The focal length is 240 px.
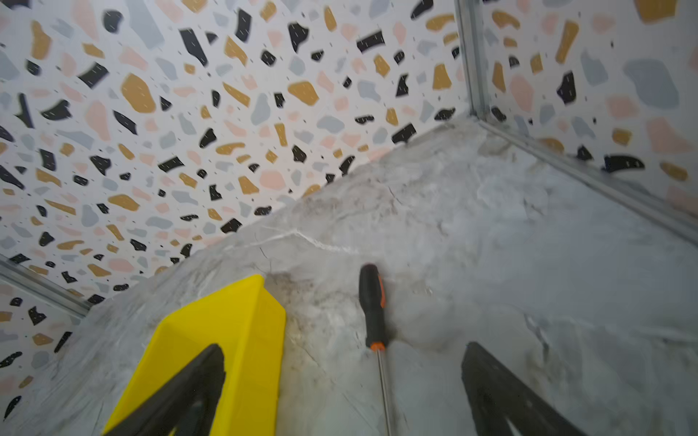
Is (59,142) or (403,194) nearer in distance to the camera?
(403,194)

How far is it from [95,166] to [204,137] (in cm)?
24.7

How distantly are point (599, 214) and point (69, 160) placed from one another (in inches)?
35.62

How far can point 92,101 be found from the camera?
1.560 feet

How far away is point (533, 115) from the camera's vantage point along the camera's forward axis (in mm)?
428

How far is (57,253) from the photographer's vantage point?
63.1 cm

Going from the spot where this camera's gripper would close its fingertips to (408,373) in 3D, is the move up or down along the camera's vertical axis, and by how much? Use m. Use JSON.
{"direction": "down", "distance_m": 0.093}

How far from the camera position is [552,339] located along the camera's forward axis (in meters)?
0.206

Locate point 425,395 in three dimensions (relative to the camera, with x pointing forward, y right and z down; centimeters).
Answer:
(21.8, 7.3, 15.1)

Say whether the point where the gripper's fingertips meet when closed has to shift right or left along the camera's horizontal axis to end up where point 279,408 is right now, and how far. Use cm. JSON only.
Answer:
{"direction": "left", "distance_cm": 6.9}

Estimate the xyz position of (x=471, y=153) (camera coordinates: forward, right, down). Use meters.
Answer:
(0.423, 0.221, -0.100)

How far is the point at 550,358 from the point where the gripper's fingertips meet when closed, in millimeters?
207

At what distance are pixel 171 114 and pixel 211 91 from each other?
0.321ft

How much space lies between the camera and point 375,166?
53.9 cm

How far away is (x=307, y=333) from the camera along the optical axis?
320 millimetres

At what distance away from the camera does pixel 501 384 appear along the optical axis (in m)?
0.071

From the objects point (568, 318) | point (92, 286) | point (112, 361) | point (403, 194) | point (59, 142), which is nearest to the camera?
point (568, 318)

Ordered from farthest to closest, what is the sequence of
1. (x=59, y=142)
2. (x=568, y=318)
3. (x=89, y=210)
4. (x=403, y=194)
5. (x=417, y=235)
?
(x=89, y=210)
(x=59, y=142)
(x=403, y=194)
(x=417, y=235)
(x=568, y=318)

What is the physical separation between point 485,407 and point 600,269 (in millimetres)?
239

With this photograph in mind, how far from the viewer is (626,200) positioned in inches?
10.29

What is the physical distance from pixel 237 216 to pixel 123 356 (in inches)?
13.31

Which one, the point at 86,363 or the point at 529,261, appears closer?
the point at 529,261

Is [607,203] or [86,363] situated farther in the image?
[86,363]

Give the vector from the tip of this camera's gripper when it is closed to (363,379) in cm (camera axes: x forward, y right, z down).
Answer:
(15.6, 2.2, 10.7)

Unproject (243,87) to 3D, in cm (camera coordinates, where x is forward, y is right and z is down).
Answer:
(49.7, -20.4, -24.4)

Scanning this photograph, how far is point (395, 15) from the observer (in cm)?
46.2

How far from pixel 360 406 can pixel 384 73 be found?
1.742 feet
